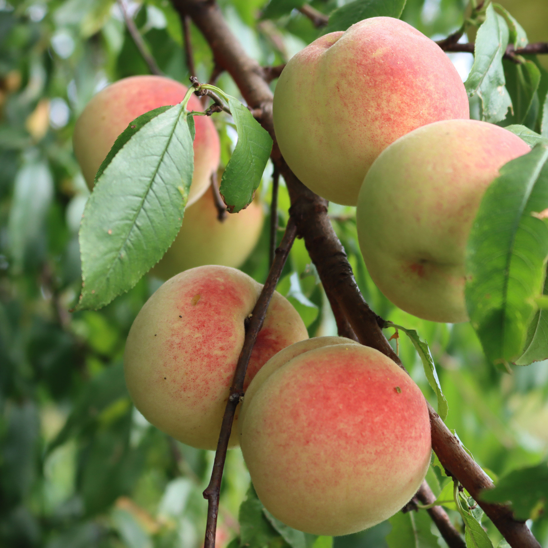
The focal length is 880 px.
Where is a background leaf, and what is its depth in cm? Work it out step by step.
Pixel: (490, 68)
Opposite edges: (489, 120), (490, 4)
Size in pixels = sqrt((490 - 489)**2 + (120 - 4)**2) = 116 px
Real size ~ 5.2 cm
Depth = focal length * real size / size in pixels = 880 * 5.2 / 116 = 39.4 cm
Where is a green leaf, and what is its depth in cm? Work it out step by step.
Pixel: (135, 206)
Opposite edges: (91, 307), (181, 103)
Size in pixels = sqrt((181 - 91)**2 + (307 - 103)**2) = 223 px
Real size ~ 7.9 cm
Depth = focal length * real size / size in pixels = 880 * 7.9 / 223 = 31.2 cm
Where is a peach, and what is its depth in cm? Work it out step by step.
Pixel: (428, 212)
Opposite edges: (397, 306), (461, 120)
Size in pixels = sqrt((461 - 397)**2 + (306 - 120)**2) = 197 px
Real size ~ 6.3 cm
Depth = focal length * real size / size in pixels = 880 * 6.3 / 197 = 28.1 cm
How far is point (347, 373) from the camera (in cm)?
31.2
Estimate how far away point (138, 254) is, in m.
0.307
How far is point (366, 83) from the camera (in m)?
0.321
